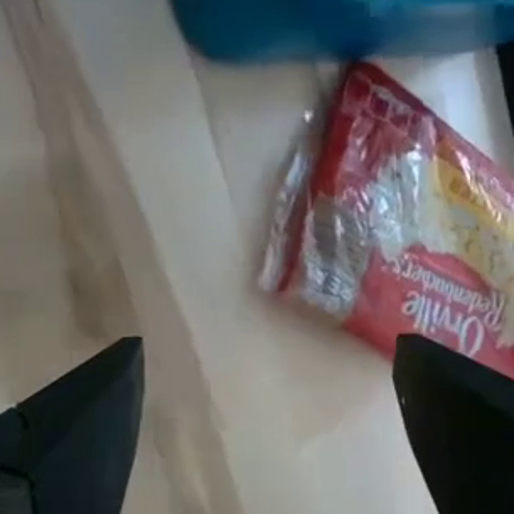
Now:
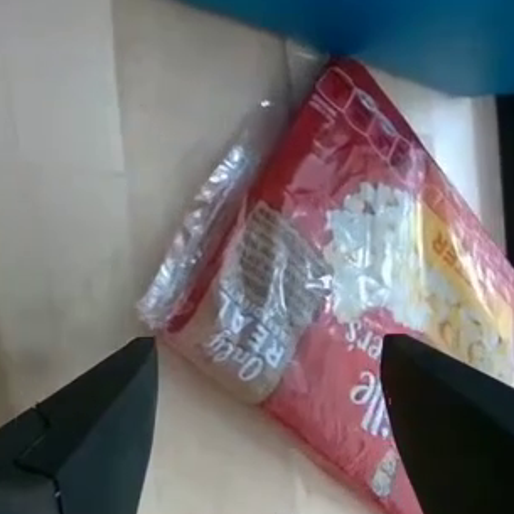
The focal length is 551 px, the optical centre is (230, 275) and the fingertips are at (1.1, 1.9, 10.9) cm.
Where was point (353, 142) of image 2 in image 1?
[376, 128]
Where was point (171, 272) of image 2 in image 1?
[272, 254]
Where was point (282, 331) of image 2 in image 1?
[349, 277]
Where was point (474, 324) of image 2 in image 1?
[492, 238]
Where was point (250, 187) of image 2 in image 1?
[310, 183]
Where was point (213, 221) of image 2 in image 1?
[291, 212]
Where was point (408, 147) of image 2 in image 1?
[420, 118]
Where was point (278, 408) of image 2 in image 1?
[354, 327]
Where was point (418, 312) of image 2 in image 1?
[446, 240]
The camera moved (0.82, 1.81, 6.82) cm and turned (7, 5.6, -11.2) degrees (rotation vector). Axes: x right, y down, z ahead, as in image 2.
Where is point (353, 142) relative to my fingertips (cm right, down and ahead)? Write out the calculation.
Same point in image 1: (376, 128)
Lens distortion: small
With the camera's turn undone = (376, 128) rotated by (-7, -5.6, 11.2) degrees = (335, 225)
Shift in y = 225 - 142 = 83 px
Pixels from centre = 225 - 275 = -50 px
Depth = (focal length * move down - pixels from centre * move ahead) / shift = (551 * 1.81 - (-50) * 6.82) / 83 = (997.31 - (-341)) / 83 = 1338.31 / 83 = 16.1 cm
Right of the camera = (x - centre x) * depth / focal length = (353 - 230) * 16.1 / 551 = 3.6 cm
Down from the camera = (y - centre y) * depth / focal length = (142 - 275) * 16.1 / 551 = -3.9 cm
From the fingertips = (right, down, depth) - fingertips = (3.6, -3.9, 16.1) - (1.1, 1.9, 10.9) = (2.5, -5.8, 5.2) cm
Between the fingers? no
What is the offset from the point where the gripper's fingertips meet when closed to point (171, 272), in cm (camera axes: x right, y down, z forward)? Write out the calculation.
Same point in image 1: (272, 254)
Lens distortion: small
With the camera's turn undone = (272, 254) rotated by (-7, -5.6, 11.2) degrees = (215, 324)
Shift in y = 324 - 272 = 52 px
Pixels from centre = 324 - 275 = 49 px
Depth = (focal length * move down - pixels from centre * move ahead) / shift = (551 * 1.81 - 49 * 6.82) / 52 = (997.31 - 334.18) / 52 = 663.13 / 52 = 12.8 cm
Right of the camera = (x - centre x) * depth / focal length = (171 - 230) * 12.8 / 551 = -1.4 cm
Down from the camera = (y - centre y) * depth / focal length = (272 - 275) * 12.8 / 551 = -0.1 cm
From the fingertips = (right, down, depth) - fingertips = (-1.4, -0.1, 12.8) - (1.1, 1.9, 10.9) = (-2.5, -2.0, 1.9) cm
Between the fingers? no
